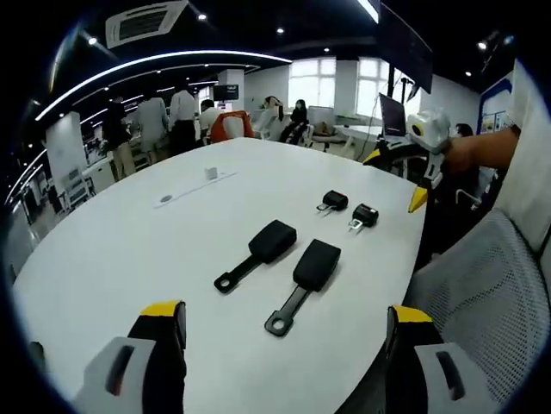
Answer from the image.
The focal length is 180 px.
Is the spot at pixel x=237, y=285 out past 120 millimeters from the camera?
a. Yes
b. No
a.

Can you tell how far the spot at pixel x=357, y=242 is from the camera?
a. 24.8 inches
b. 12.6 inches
b.

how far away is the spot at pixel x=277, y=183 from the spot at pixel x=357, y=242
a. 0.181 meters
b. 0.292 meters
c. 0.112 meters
b.

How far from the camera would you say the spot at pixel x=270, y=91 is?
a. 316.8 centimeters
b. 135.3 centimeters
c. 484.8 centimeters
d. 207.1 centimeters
c.

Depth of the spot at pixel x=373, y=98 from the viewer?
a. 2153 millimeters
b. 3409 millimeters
b.

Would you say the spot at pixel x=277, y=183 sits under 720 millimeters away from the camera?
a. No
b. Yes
b.

